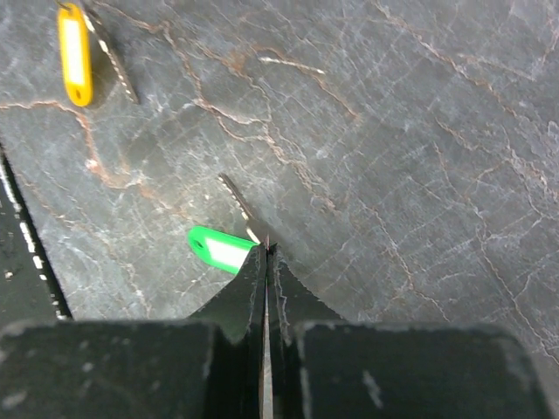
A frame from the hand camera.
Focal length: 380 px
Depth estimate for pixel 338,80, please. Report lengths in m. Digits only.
0.185
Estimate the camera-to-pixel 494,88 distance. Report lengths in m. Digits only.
0.176
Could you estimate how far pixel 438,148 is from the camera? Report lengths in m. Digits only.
0.176
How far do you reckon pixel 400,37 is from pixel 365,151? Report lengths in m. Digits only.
0.059
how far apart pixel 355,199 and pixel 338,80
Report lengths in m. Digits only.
0.059
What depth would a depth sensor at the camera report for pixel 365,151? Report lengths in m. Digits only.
0.180
